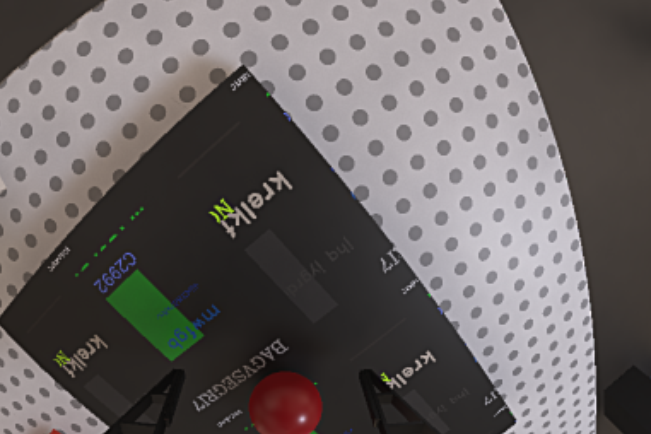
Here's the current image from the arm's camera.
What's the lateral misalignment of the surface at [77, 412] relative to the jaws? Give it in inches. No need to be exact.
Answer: Left: 5 in.
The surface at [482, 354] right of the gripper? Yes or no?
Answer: Yes.
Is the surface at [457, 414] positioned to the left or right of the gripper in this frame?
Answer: Right.
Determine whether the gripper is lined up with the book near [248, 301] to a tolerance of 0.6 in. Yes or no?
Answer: No.
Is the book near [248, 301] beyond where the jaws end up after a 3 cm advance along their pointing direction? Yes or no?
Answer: No.
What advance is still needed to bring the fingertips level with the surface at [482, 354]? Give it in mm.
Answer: About 40 mm.
